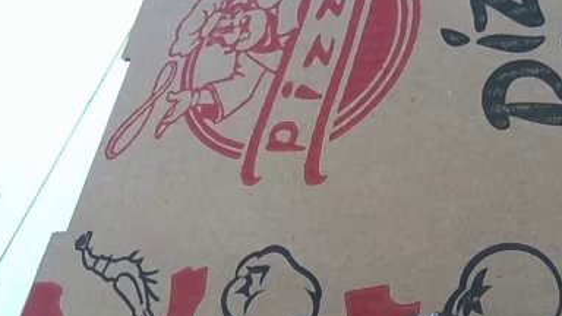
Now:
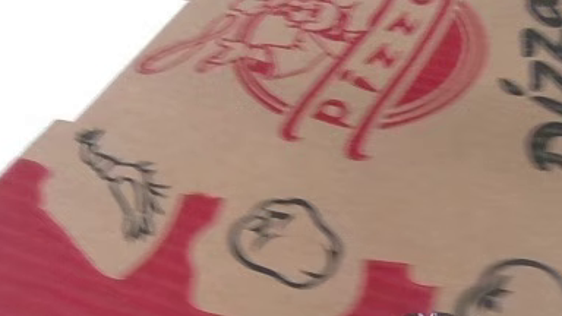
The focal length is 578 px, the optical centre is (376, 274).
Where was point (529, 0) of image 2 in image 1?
out of view
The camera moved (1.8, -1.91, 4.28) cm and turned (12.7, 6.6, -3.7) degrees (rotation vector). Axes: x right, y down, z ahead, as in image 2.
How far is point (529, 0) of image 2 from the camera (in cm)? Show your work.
In image 1: out of view, so can't triangulate
Depth by eye ≈ 16.4 cm
